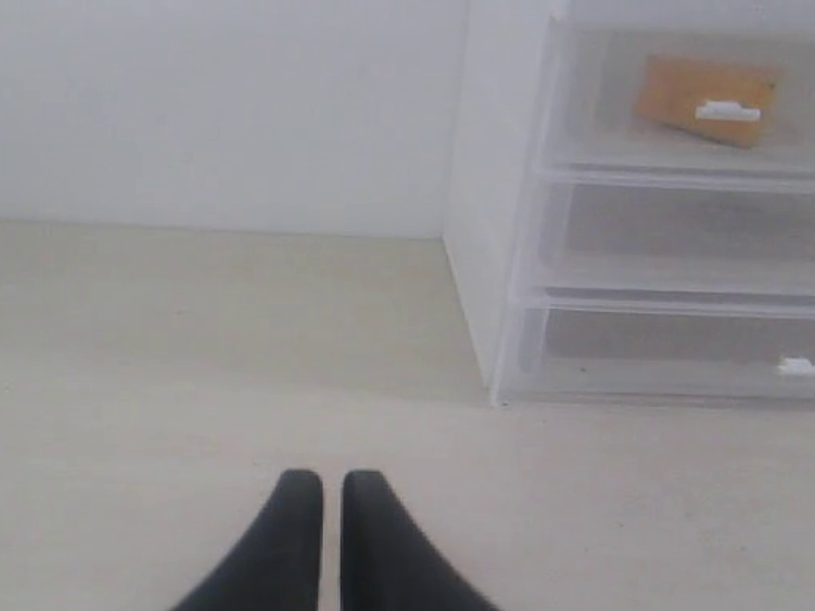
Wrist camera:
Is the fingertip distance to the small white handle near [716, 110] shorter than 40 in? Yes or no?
yes

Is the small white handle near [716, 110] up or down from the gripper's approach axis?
up

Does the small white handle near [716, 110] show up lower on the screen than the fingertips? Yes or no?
no

